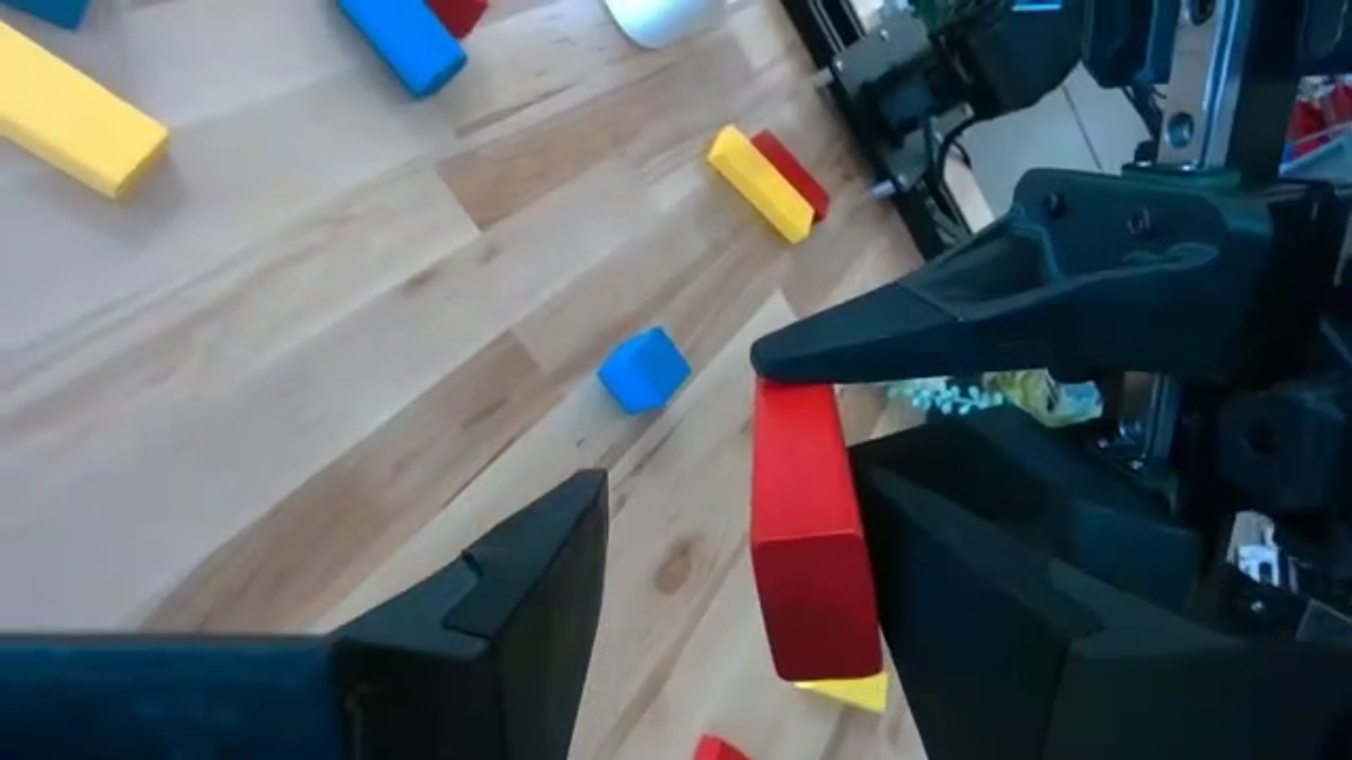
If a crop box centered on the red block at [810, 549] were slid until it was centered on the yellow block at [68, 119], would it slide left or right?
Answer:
left
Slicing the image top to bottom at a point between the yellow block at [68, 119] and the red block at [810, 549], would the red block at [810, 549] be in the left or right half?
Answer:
right
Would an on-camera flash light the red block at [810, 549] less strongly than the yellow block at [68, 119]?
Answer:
no
